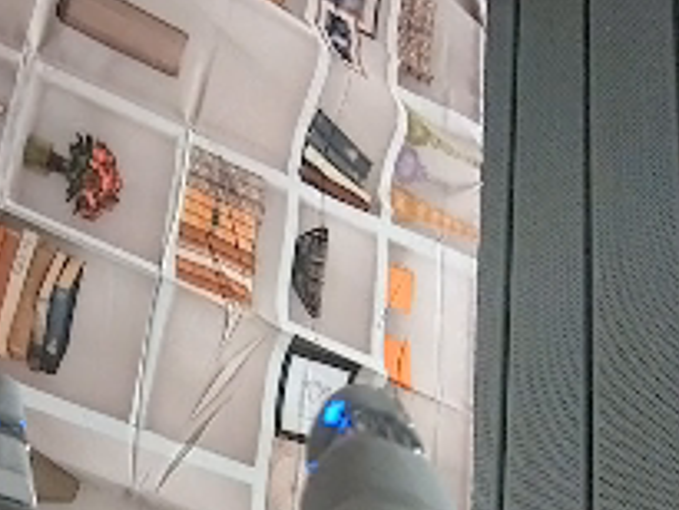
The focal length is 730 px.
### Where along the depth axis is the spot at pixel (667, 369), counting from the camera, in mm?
1720 millimeters or so.

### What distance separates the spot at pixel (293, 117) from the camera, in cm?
102 centimeters from the camera.

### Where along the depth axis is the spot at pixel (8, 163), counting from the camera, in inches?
29 inches from the camera.

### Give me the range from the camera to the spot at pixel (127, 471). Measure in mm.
About 697 millimeters.

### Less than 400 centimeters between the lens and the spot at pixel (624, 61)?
Yes

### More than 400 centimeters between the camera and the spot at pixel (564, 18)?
No

